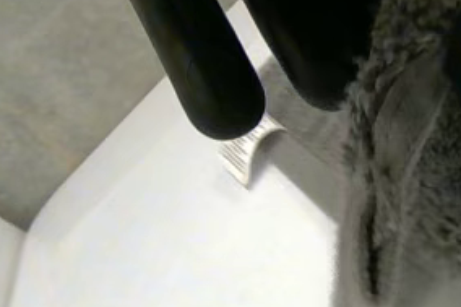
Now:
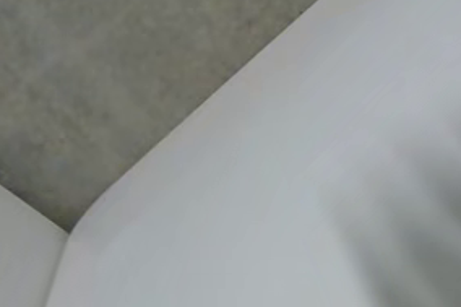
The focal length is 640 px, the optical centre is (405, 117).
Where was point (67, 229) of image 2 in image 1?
[23, 228]
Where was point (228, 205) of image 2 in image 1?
[185, 178]
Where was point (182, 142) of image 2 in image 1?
[133, 130]
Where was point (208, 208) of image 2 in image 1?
[166, 184]
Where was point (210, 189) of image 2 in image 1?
[166, 167]
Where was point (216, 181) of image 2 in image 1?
[171, 159]
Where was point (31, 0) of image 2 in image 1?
out of view
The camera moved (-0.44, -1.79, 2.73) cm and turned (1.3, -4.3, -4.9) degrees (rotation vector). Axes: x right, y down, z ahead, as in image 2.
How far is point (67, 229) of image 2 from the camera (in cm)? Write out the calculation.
In image 1: (23, 228)
Lens distortion: small
Corrected for the turn = (23, 228) rotated by (-1.3, 4.3, 4.9) degrees = (76, 208)
Disparity in y = 208 - 229 = -21 px
Pixels from centre = 208 - 117 = 91 px
Depth = (focal length * move down - pixels from centre * move ahead) / disparity = (640 * (-1.79) - 91 * 2.73) / (-21) = (-1145.6 - 248.43) / (-21) = -1394.03 / (-21) = 66.4 cm
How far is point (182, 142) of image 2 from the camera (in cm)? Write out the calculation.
In image 1: (133, 130)
Lens distortion: small
Corrected for the turn = (133, 130) rotated by (-1.3, 4.3, 4.9) degrees = (187, 123)
Disparity in y = 123 - 142 = -19 px
Pixels from centre = 123 - 117 = 6 px
Depth = (focal length * move down - pixels from centre * move ahead) / disparity = (640 * (-1.79) - 6 * 2.73) / (-19) = (-1145.6 - 16.38) / (-19) = -1161.98 / (-19) = 61.2 cm
